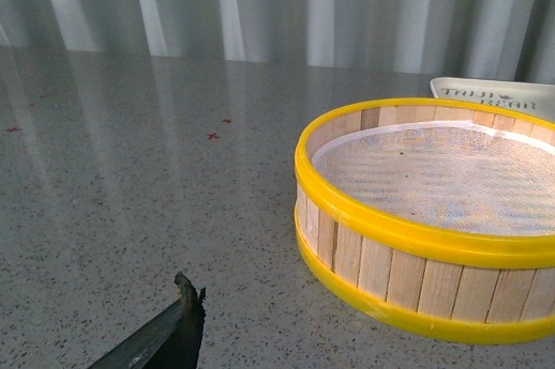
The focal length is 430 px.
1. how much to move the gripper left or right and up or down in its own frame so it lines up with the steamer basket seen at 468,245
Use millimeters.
52 millimeters to the right; 42 millimeters down
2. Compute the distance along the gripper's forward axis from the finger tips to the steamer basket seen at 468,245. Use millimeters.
Roughly 89 millimeters
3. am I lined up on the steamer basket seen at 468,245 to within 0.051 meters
No
